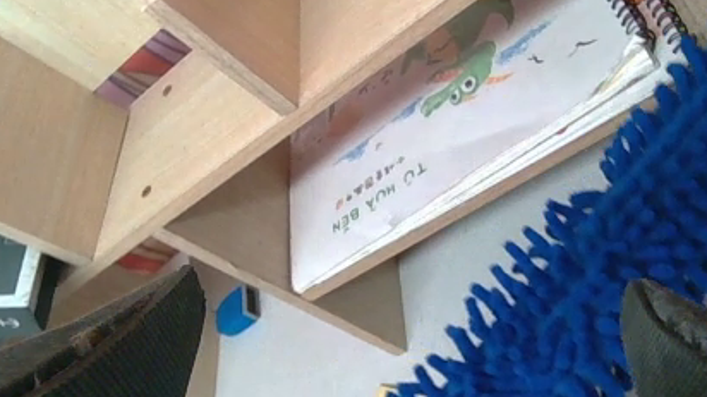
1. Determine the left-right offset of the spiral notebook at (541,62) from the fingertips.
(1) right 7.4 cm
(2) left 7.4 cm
1
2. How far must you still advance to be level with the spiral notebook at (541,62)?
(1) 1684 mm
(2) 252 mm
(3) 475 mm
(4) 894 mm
2
